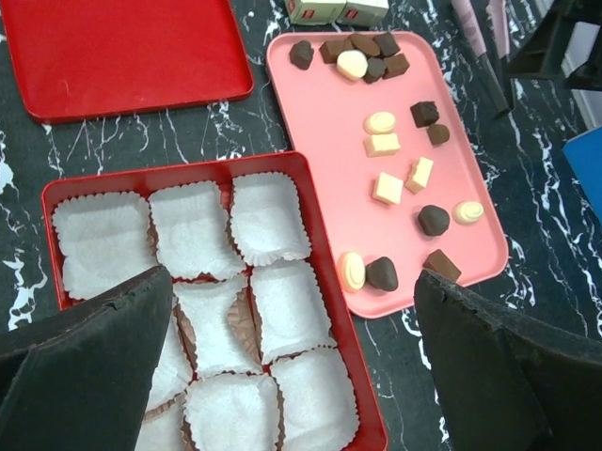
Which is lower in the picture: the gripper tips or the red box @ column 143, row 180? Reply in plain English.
In the picture, the gripper tips appear lower than the red box @ column 143, row 180.

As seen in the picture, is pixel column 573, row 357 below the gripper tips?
Yes.

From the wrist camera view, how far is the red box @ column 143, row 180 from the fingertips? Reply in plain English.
20.7 centimeters.

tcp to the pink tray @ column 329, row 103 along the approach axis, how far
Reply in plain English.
About 30.1 centimeters.

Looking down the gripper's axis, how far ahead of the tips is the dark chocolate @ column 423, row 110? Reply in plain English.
Close to 31.7 centimeters.

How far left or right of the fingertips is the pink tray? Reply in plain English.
Roughly 3.6 centimeters to the right for the pink tray.

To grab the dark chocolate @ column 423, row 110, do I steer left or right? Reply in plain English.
Confirmed: right.

